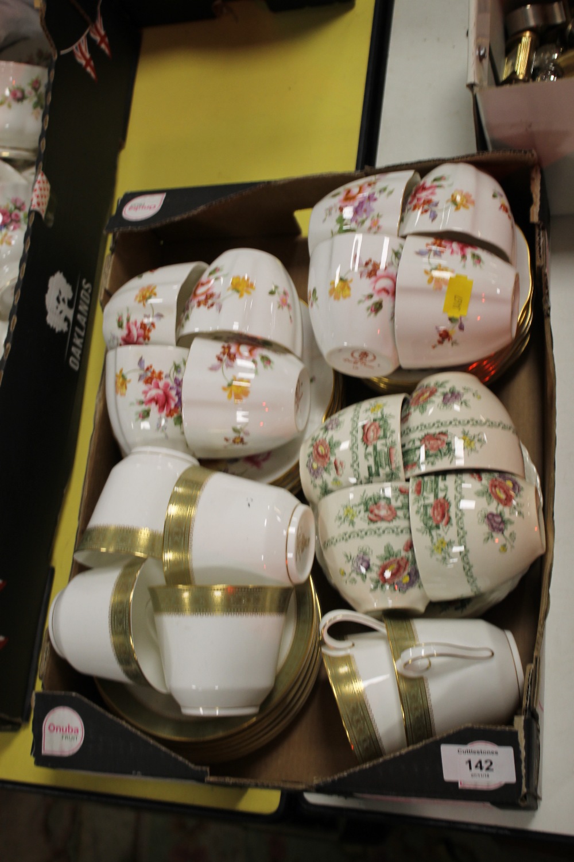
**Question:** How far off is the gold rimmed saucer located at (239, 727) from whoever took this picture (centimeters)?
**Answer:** ~70.5cm.

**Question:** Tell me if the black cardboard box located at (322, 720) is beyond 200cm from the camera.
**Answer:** Nope.

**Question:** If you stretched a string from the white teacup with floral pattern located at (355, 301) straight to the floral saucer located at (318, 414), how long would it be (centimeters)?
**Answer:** ~12.1cm.

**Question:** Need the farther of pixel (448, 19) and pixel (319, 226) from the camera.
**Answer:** Pixel (448, 19).

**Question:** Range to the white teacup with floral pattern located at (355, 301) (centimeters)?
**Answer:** ~69.2cm.

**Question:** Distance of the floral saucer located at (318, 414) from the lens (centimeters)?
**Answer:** ~78.2cm.

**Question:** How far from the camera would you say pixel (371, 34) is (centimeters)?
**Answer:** ~96.6cm.

